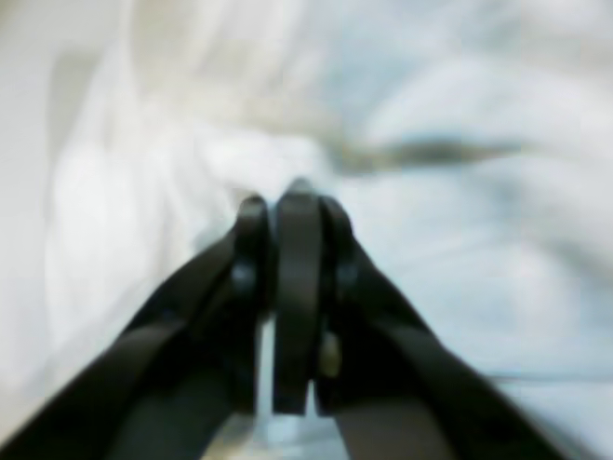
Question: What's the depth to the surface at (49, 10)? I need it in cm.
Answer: The camera sees the surface at (49, 10) at a depth of 15.4cm.

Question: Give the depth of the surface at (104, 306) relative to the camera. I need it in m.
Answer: From the viewpoint of this photo, the surface at (104, 306) is 0.136m away.

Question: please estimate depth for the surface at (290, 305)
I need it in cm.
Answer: From the viewpoint of this photo, the surface at (290, 305) is 9.6cm away.

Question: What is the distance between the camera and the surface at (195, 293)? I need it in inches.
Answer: In this image, the depth of the surface at (195, 293) is roughly 3.4in.

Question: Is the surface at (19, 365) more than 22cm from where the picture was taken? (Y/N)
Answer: N

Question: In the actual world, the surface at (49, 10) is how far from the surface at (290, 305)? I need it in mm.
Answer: The estimated distance from the surface at (290, 305) to the surface at (49, 10) is 124mm.

